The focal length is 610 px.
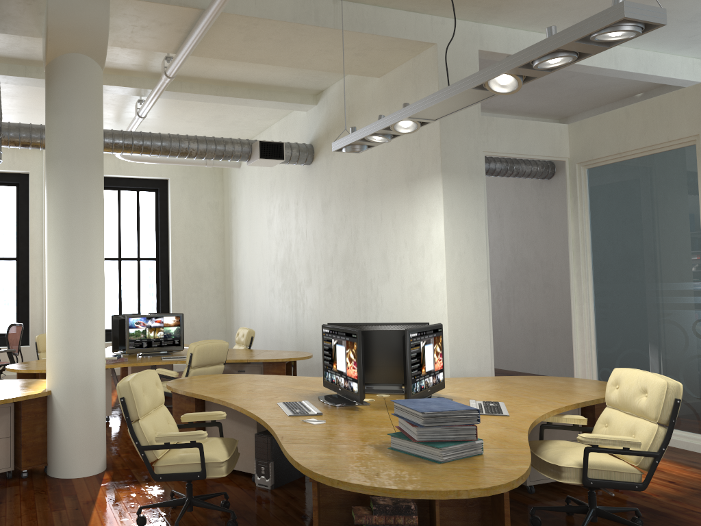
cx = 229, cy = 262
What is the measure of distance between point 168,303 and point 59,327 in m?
7.27

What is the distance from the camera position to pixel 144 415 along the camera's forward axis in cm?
404

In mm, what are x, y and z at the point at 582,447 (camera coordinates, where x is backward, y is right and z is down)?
(-3908, 2277, 1188)

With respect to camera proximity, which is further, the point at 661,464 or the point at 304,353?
the point at 304,353

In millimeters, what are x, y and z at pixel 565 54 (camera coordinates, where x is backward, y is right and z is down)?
(-3469, 1923, -1191)

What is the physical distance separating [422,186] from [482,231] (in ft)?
2.57

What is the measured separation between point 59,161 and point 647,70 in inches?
279

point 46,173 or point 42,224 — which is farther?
point 42,224

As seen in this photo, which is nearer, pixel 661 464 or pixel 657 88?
pixel 661 464

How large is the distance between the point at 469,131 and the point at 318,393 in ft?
11.3

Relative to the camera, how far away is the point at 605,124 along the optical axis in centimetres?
651

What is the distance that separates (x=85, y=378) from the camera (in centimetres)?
528

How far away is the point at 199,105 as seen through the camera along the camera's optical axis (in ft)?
30.5

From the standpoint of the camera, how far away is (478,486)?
8.19 feet

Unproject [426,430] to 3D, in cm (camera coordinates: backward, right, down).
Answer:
(-296, 96, 82)

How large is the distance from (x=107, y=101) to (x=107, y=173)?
3203mm

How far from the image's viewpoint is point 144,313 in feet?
67.1

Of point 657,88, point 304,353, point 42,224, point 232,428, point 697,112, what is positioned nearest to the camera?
point 232,428

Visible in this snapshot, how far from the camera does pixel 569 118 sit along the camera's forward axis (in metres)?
10.3

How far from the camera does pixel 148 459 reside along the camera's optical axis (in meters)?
3.89

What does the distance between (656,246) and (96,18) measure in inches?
229

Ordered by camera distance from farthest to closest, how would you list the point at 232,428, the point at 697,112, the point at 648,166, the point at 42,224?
the point at 42,224
the point at 648,166
the point at 697,112
the point at 232,428

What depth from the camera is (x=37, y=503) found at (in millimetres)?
4591
